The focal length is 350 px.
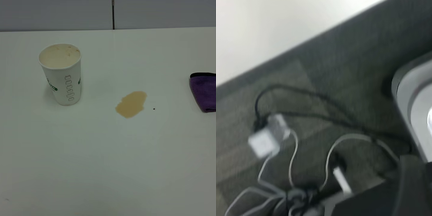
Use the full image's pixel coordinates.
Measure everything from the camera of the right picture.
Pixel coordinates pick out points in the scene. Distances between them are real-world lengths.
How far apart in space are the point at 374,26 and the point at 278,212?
528mm

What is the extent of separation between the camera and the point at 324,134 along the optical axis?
87.7cm

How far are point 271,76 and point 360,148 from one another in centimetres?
28.2

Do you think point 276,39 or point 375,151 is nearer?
point 276,39

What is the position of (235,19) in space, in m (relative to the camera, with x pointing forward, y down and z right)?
(0.378, -0.093, -0.093)

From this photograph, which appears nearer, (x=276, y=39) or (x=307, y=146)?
(x=276, y=39)

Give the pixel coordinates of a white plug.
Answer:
(267, 142)

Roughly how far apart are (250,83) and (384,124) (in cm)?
33.5

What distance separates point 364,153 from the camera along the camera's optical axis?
88.8cm

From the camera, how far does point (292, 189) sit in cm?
91.3

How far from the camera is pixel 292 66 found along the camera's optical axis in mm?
833

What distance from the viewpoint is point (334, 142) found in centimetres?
88.3

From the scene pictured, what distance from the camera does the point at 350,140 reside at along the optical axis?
2.887 ft

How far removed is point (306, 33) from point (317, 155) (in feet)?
1.80

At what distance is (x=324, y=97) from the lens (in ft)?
2.79

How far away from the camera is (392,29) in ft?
2.66

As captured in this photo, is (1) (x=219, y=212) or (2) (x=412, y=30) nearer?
(2) (x=412, y=30)

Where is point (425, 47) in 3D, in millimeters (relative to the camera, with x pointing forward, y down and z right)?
(820, -144, 240)
